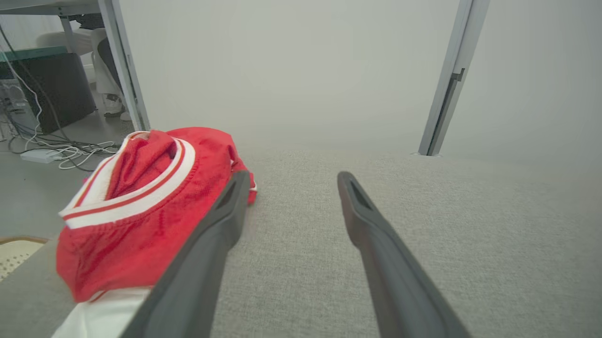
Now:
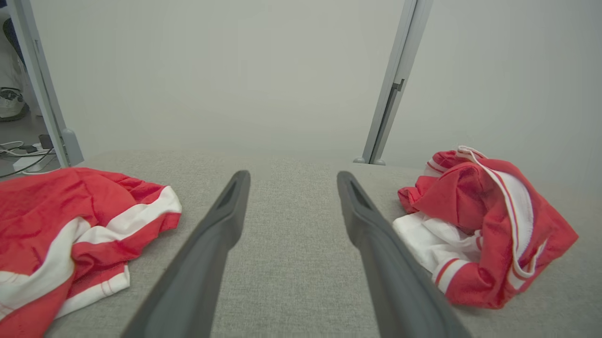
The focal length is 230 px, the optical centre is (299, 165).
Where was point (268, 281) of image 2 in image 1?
[335, 245]
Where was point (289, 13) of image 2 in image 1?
[342, 13]
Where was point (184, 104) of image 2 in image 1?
[247, 104]
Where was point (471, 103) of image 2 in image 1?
[544, 89]
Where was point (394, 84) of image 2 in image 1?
[453, 74]
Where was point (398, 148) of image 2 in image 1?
[458, 141]
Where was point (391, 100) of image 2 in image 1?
[450, 90]
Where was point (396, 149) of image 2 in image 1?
[456, 143]
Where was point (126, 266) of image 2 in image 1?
hidden
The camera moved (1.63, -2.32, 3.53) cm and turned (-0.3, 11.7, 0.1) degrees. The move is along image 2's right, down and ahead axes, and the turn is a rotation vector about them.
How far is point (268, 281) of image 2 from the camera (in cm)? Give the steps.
Same point in image 1: (335, 245)
Lens distortion: small
With the camera's turn undone = (335, 245) rotated by (0.3, -11.7, -0.1) degrees = (288, 243)
Disparity in y = 243 - 281 = -38 px
Pixels from centre = 243 - 165 = 78 px
Depth = (focal length · move down - pixels from centre · move ahead) / disparity = (230 · (-2.32) - 78 · 3.53) / (-38) = (-533.6 - 275.34) / (-38) = -808.94 / (-38) = 21.3 cm
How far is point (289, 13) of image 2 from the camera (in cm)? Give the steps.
Same point in image 1: (342, 13)
Lens distortion: small
With the camera's turn undone = (342, 13) rotated by (0.3, -11.7, -0.1) degrees = (294, 14)
Disparity in x = 294 - 289 = 5 px, too small to triangulate
Depth by eye ≈ 57.4 cm
